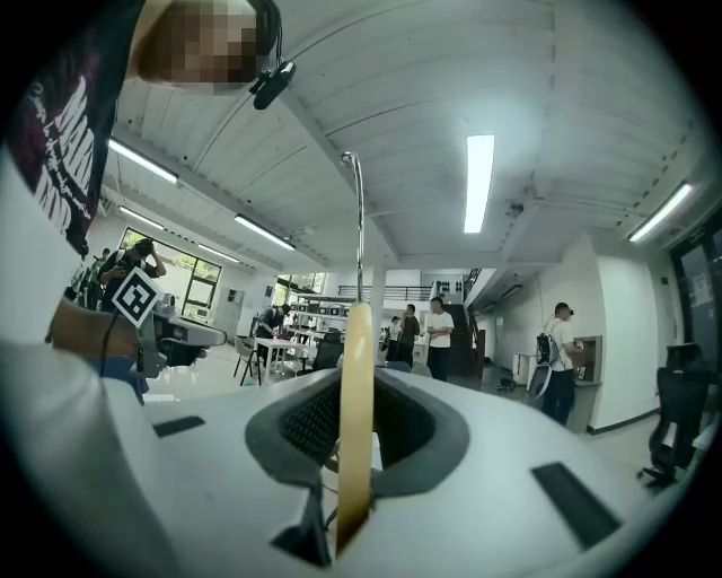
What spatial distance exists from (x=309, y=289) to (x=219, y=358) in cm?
344.5

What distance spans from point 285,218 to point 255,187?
77.0 centimetres

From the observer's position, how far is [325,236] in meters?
3.185

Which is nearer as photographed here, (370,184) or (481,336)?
(370,184)

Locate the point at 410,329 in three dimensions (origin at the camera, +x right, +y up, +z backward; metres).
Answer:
(0.967, -0.859, -3.202)

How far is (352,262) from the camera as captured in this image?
4.050m

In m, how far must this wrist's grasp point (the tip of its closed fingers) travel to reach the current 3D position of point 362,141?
1.820

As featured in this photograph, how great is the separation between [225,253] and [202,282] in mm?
1527

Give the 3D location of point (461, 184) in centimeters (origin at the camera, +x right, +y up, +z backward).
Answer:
(110.3, 109.8, -153.2)

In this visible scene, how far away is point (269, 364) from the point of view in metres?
2.564

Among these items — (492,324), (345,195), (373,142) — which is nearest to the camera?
(373,142)

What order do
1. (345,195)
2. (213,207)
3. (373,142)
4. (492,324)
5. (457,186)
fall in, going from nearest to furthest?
(373,142) → (457,186) → (345,195) → (213,207) → (492,324)

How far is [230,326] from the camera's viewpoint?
4832 millimetres

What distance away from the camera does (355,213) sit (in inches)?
94.14

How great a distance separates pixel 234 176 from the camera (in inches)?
68.27

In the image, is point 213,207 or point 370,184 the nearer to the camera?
point 370,184

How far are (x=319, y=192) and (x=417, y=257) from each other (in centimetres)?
222.8

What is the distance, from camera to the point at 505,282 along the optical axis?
3692 millimetres

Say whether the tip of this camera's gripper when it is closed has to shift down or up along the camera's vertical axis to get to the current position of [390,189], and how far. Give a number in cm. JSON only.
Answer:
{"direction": "up", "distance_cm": 119.0}

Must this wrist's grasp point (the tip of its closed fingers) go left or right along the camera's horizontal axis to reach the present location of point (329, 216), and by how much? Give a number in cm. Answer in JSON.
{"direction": "left", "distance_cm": 47.4}

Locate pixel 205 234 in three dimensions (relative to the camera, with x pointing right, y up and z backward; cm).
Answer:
(-370.6, 122.3, -314.0)

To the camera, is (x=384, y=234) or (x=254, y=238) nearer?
(x=384, y=234)

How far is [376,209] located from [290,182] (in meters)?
1.191

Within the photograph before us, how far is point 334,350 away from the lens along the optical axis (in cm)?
279.9

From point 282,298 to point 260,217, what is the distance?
332.5cm

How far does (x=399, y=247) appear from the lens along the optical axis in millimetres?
3201

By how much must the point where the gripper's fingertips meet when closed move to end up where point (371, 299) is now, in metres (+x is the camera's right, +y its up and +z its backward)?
(0.235, -0.247, -3.395)
